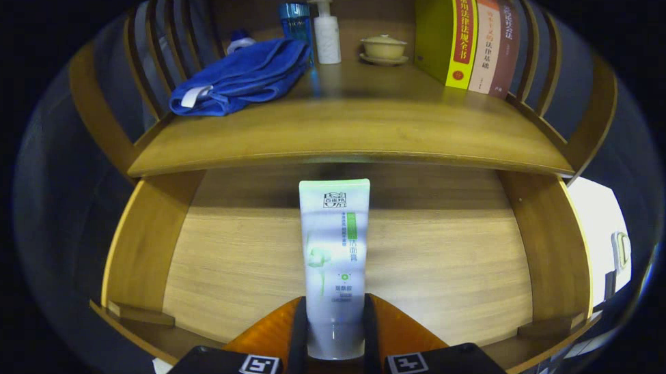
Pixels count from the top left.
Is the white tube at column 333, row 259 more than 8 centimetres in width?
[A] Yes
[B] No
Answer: B
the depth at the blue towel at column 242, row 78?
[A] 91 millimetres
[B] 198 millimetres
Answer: B
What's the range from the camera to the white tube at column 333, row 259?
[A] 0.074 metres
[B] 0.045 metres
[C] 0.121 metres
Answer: C
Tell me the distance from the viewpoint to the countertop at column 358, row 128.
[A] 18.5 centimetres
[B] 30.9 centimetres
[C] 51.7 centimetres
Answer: A
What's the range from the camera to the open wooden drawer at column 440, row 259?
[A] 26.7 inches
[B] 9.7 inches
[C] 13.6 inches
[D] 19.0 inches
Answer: B
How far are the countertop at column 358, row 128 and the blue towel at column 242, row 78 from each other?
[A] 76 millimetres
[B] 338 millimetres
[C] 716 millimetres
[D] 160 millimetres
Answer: D
